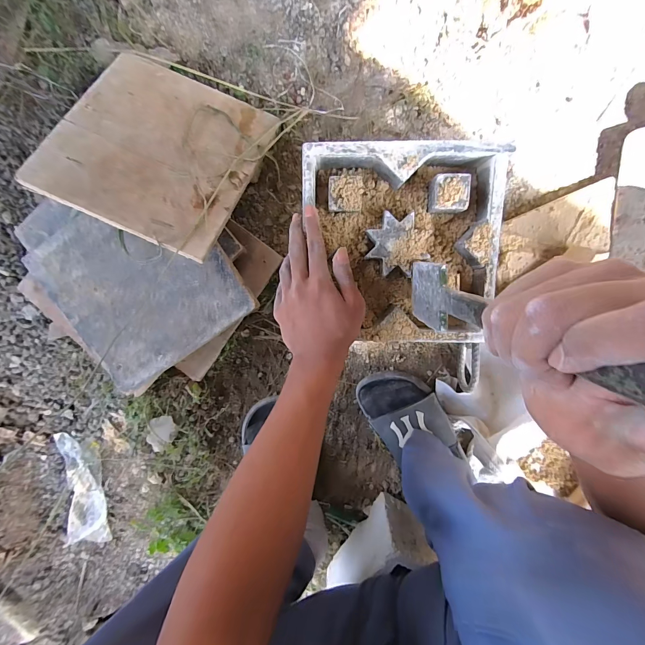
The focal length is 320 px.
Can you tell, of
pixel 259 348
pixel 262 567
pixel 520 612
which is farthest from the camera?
pixel 259 348

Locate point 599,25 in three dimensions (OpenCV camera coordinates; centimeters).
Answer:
(37.7, -40.3, 43.5)

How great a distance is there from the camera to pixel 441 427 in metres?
0.492

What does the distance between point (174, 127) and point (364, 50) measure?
29.4 cm

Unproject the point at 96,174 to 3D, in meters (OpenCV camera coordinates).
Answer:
(-0.286, -0.187, 0.399)

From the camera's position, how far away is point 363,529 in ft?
1.757

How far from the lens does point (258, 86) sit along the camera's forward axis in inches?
18.70

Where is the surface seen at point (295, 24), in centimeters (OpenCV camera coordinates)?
(-4.0, -43.3, 46.0)

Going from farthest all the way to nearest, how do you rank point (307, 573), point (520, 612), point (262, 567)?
point (307, 573), point (262, 567), point (520, 612)

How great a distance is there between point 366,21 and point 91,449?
82.5cm

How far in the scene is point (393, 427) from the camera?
0.493 m

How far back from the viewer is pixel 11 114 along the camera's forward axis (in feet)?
1.598

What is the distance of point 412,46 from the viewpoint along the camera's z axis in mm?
457

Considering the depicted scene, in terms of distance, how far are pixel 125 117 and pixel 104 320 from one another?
282mm

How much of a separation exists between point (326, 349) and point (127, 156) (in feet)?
1.199

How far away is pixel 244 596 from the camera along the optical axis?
0.743ft

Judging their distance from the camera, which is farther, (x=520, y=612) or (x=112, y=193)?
(x=112, y=193)

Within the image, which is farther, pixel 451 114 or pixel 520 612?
pixel 451 114

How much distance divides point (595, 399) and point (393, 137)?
457mm

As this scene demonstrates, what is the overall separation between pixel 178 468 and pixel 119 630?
0.301 meters

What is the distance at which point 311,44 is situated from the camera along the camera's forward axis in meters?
0.465

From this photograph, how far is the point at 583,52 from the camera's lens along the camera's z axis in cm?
44.5
